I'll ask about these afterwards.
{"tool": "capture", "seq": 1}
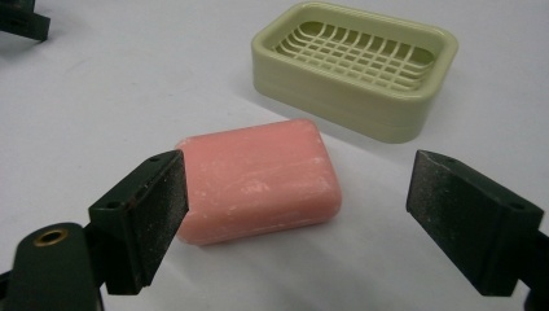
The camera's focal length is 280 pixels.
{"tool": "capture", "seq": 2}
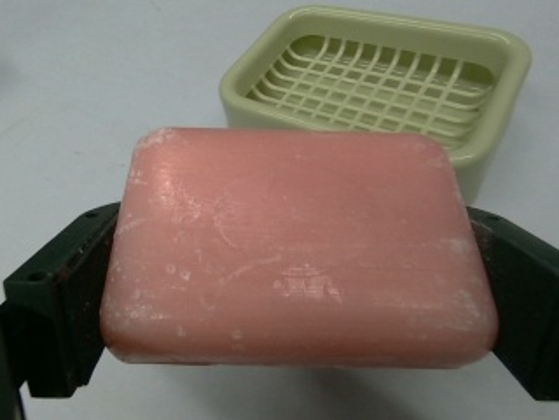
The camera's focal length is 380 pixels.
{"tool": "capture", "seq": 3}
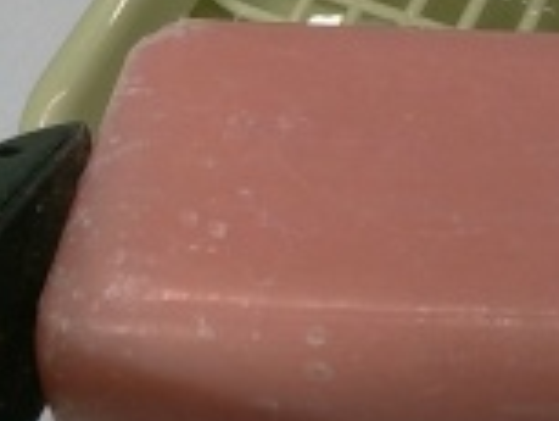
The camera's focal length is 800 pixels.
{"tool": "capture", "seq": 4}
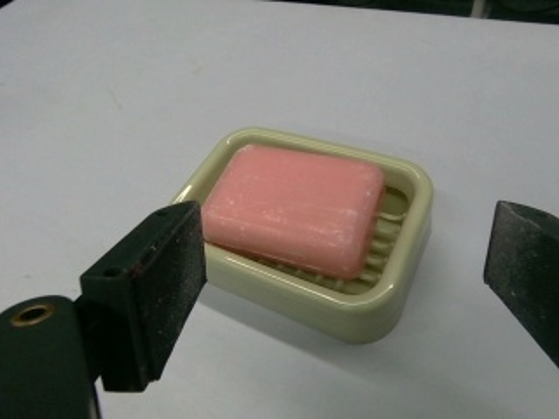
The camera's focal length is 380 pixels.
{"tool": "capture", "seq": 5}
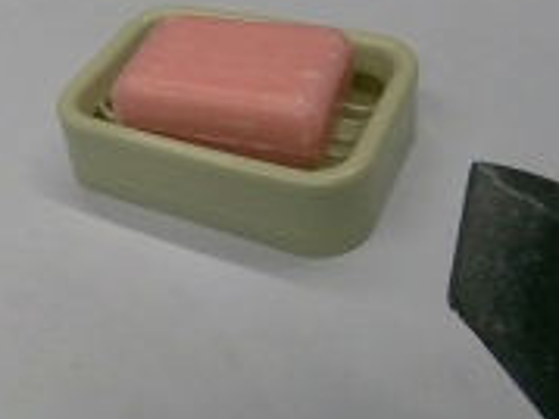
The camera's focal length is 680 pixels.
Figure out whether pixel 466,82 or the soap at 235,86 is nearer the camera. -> The soap at 235,86
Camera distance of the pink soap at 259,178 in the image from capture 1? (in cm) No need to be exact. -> 13cm
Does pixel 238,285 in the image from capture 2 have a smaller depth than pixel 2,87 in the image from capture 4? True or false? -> True
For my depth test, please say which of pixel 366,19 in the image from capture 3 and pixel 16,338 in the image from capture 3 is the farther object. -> Pixel 366,19 in the image from capture 3
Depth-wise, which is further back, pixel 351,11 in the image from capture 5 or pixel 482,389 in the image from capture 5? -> Pixel 351,11 in the image from capture 5
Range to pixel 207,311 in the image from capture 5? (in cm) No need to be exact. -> 22cm
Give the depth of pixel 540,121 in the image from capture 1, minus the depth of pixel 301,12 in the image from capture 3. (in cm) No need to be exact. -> 3cm
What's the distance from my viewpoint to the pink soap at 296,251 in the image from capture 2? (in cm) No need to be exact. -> 7cm
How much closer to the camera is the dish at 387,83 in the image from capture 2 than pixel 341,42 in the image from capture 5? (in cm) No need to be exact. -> 5cm
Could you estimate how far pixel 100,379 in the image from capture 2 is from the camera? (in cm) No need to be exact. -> 14cm
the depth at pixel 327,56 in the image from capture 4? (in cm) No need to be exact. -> 30cm
